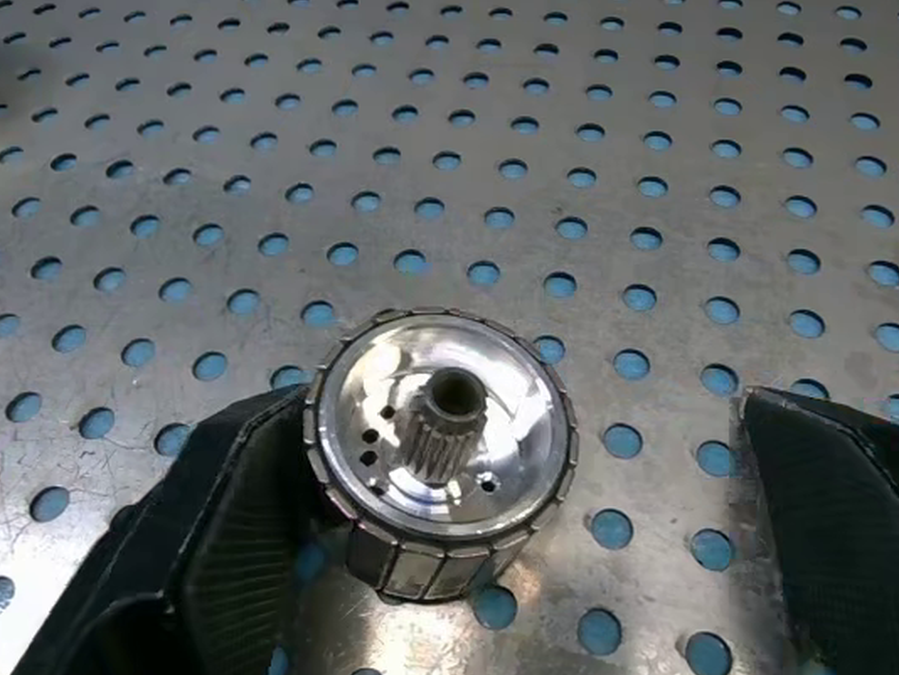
[request] I'd like to know the width of the metal roller at (443, 445). Tell me briefly.
[reply] Side to side, the width of the metal roller at (443, 445) is about 35 millimetres.
